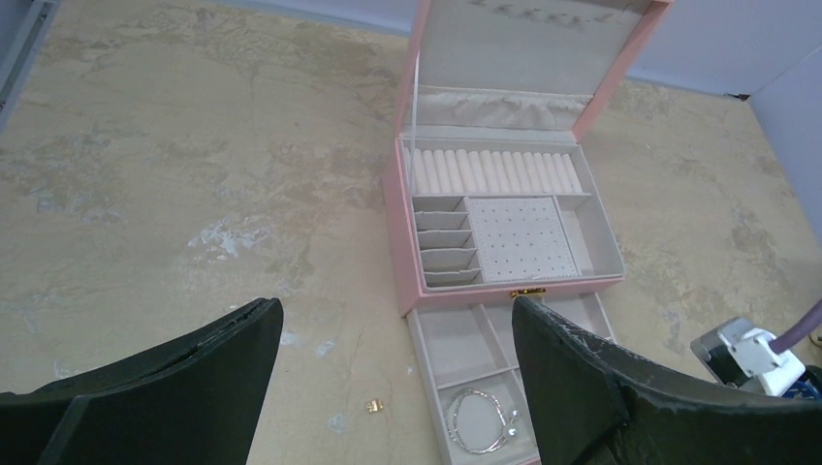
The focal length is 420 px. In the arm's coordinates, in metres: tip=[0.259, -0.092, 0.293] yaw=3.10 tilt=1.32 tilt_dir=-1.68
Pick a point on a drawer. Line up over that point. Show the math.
Drawer: pixel (460, 334)
Where the gripper would land: (333, 398)
Offset right in the image ≈ 0.127 m
Offset up in the image ≈ 0.065 m
Image right, in the arm's axes = (cos(yaw), sin(yaw)) = (cos(3.10), sin(3.10)) = (-0.999, 0.042)
Image up, in the arm's axes = (-sin(yaw), cos(yaw)) = (-0.042, -0.999)
Move = offset right · image right + offset up · image up = 0.127 · (-0.999, 0.042) + 0.065 · (-0.042, -0.999) = (-0.130, -0.060) m
New position = tip + move = (0.259, -0.092) + (-0.130, -0.060) = (0.129, -0.152) m
Distance to move = √((-0.130)² + (-0.060)²) = 0.143 m
Lined up before the move (within 0.02 m)? 0.143 ≥ 0.02, so no
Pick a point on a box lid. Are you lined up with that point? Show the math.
Box lid: pixel (521, 67)
Where the gripper would land: (333, 398)
Offset right in the image ≈ 0.145 m
Offset up in the image ≈ 0.294 m
Image right, in the arm's axes = (cos(yaw), sin(yaw)) = (cos(3.10), sin(3.10)) = (-0.999, 0.042)
Image up, in the arm's axes = (-sin(yaw), cos(yaw)) = (-0.042, -0.999)
Move = offset right · image right + offset up · image up = 0.145 · (-0.999, 0.042) + 0.294 · (-0.042, -0.999) = (-0.157, -0.288) m
New position = tip + move = (0.259, -0.092) + (-0.157, -0.288) = (0.102, -0.380) m
Distance to move = √((-0.157)² + (-0.288)²) = 0.328 m
Lined up (within 0.02 m)? 0.328 ≥ 0.02, so no
